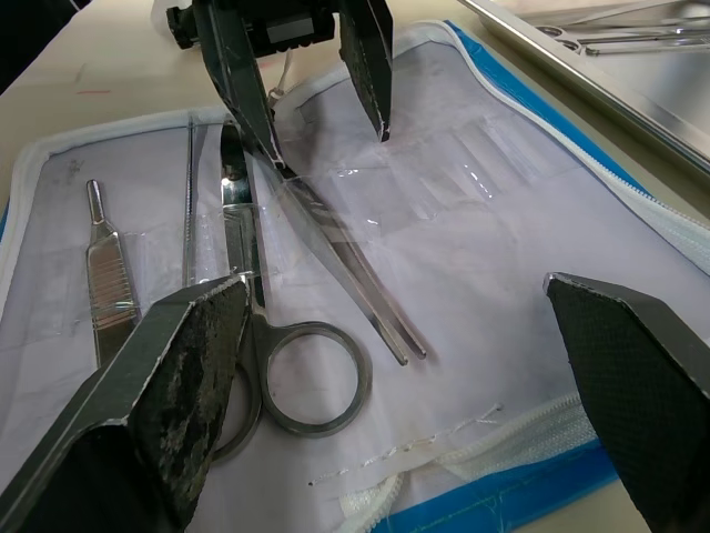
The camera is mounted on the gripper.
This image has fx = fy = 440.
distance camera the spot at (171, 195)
0.137 meters, roughly.
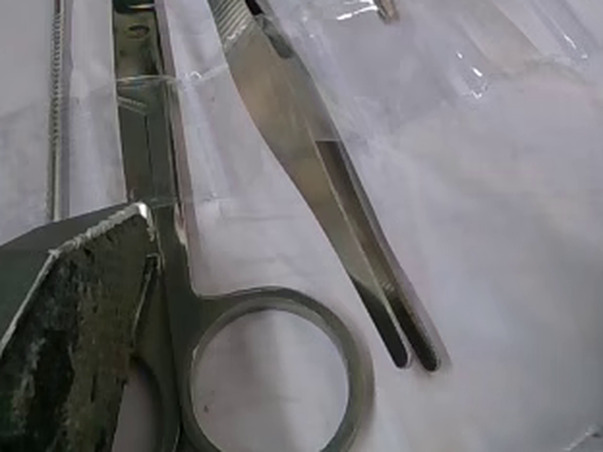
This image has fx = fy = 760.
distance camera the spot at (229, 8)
0.139 meters, roughly.
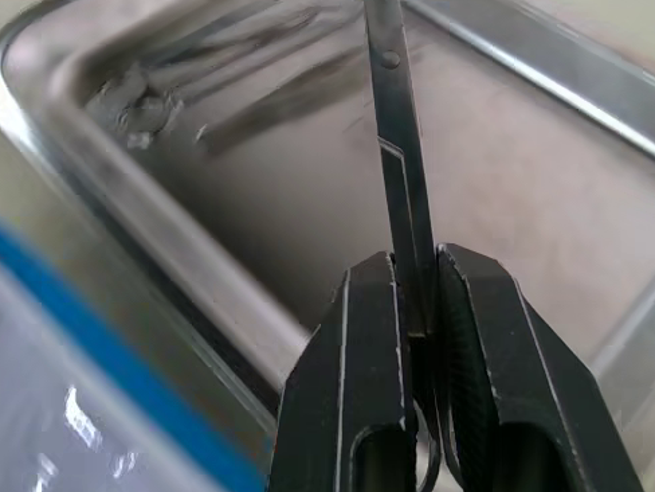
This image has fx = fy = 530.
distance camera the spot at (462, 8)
0.255 meters, roughly.
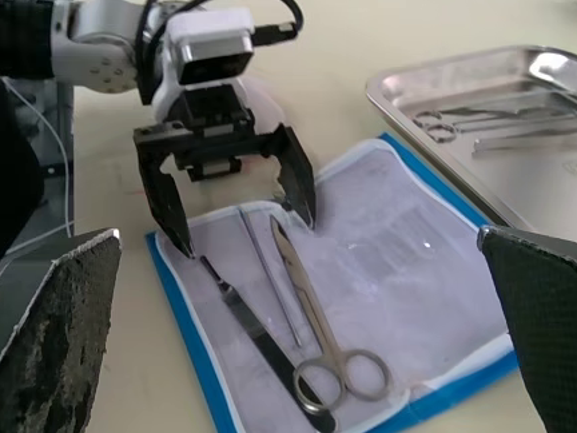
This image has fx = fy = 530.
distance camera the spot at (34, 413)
0.062 meters, roughly.
